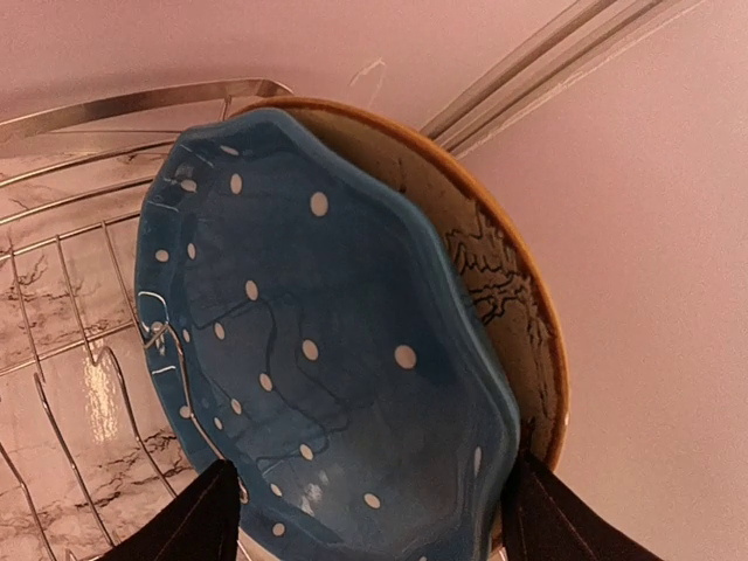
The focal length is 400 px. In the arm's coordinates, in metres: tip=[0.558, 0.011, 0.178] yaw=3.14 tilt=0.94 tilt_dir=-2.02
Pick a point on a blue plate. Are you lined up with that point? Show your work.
Blue plate: at (341, 371)
Going straight down, the gripper lands at: (270, 456)
Error right in the picture ≈ 0.004 m
Error up in the picture ≈ 0.032 m
Picture right, in the arm's axes = (cos(yaw), sin(yaw)) = (cos(3.14), sin(3.14)) = (-1.000, 0.002)
Picture up, in the arm's axes = (-sin(yaw), cos(yaw)) = (-0.002, -1.000)
Move = error right * picture right + error up * picture up = 0.004 * (-1.000, 0.002) + 0.032 * (-0.002, -1.000) = (-0.004, -0.032) m
Goal = tip + move = (0.558, 0.011) + (-0.004, -0.032) = (0.554, -0.021) m
Length of the move = sqrt((-0.004)^2 + (-0.032)^2) = 0.032 m
Lined up (within 0.02 m)? 0.032 >= 0.02, so no
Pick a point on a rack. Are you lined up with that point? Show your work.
Rack: at (35, 355)
Going straight down, the gripper lands at: (270, 456)
Error right in the picture ≈ -0.127 m
Error up in the picture ≈ 0.038 m
Picture right, in the arm's axes = (cos(yaw), sin(yaw)) = (cos(3.14), sin(3.14)) = (-1.000, 0.002)
Picture up, in the arm's axes = (-sin(yaw), cos(yaw)) = (-0.002, -1.000)
Move = error right * picture right + error up * picture up = -0.127 * (-1.000, 0.002) + 0.038 * (-0.002, -1.000) = (0.127, -0.038) m
Goal = tip + move = (0.558, 0.011) + (0.127, -0.038) = (0.685, -0.027) m
Length of the move = sqrt(0.127^2 + (-0.038)^2) = 0.133 m
Lined up (within 0.02 m)? 0.133 >= 0.02, so no
